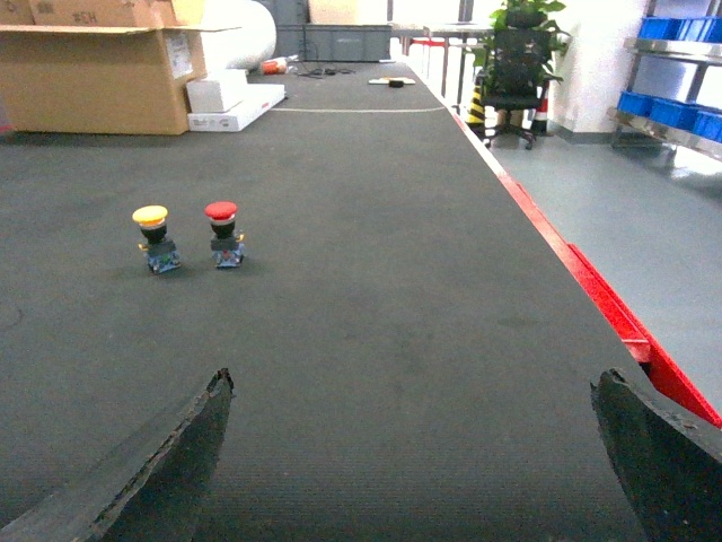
(1) How far are the pincers' tips from the red edge strip seen at 666,375? (in cm) Number only.
Solution: 44.0
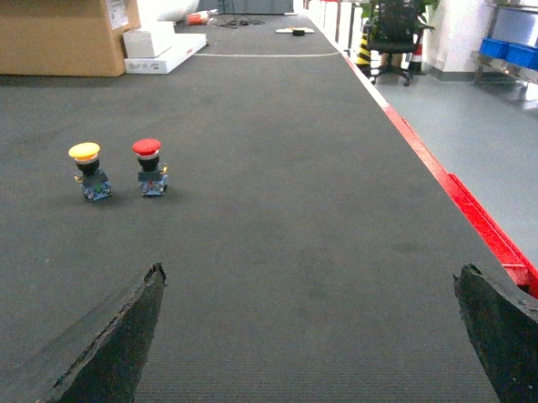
(2) How far are the pincers' tips from the red edge strip? (in cm) Number only.
Solution: 42.5
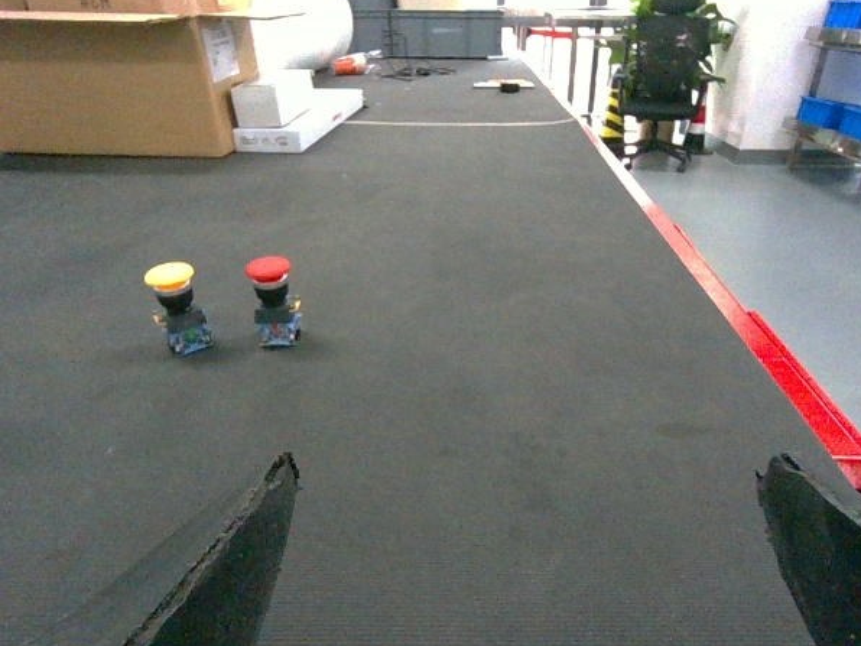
(3) How far are the pincers' tips from the red edge strip? (in cm) Number only.
Solution: 42.5
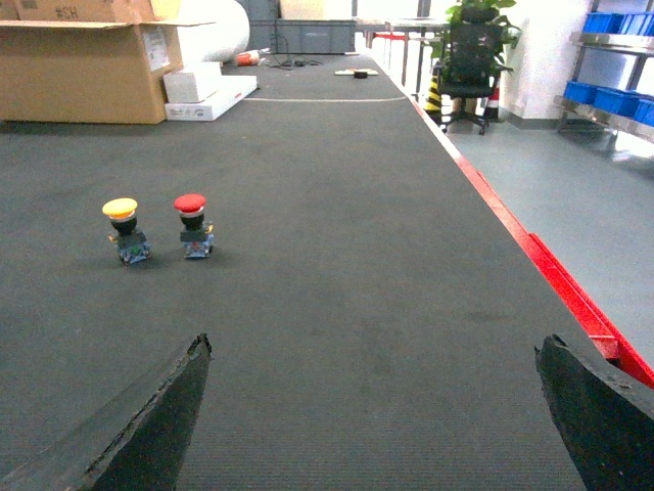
(4) How far are the pincers' tips from the red edge strip? (in cm) Number only.
Solution: 43.2
